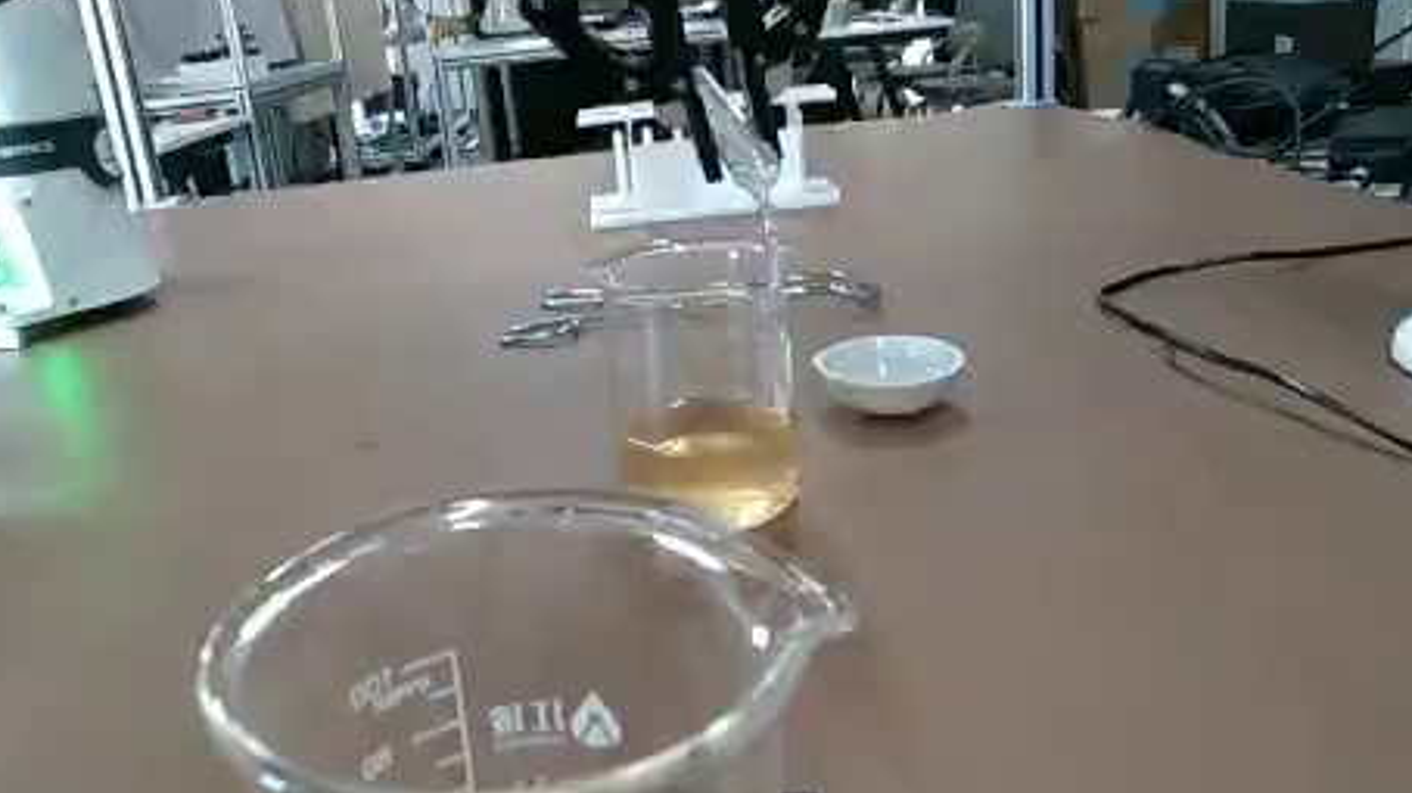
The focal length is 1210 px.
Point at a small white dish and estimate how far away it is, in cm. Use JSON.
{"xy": [881, 374], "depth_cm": 55.3}
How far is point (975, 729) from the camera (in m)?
0.329
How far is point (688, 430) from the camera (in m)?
0.448
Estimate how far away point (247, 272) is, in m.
1.049
